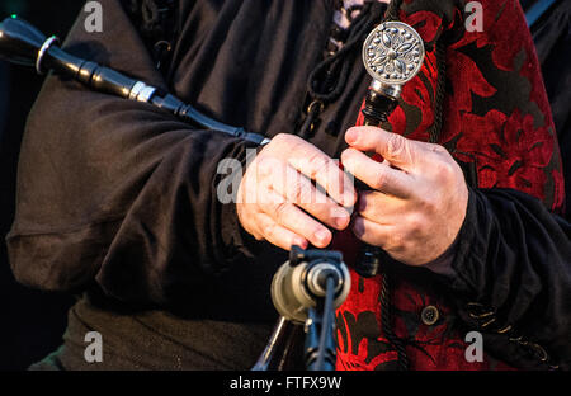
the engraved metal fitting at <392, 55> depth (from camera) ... 58 cm.
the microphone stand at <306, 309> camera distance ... 52 cm.
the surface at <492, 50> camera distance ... 70 cm.
